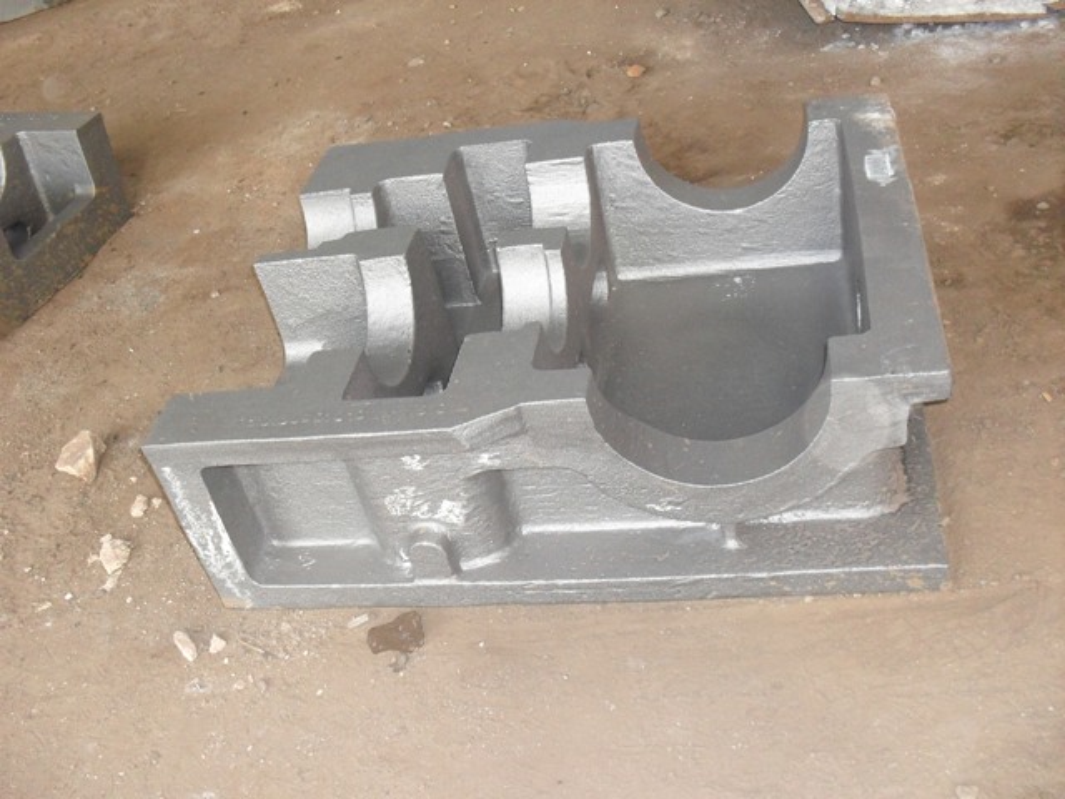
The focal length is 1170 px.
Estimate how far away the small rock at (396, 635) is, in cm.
155.7
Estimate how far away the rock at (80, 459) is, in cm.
198.1
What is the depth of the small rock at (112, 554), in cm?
178.8
